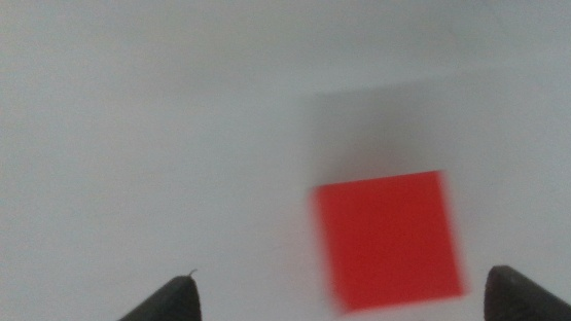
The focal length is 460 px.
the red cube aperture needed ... 5.2 cm
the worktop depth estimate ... 22.3 cm
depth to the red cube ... 18.6 cm
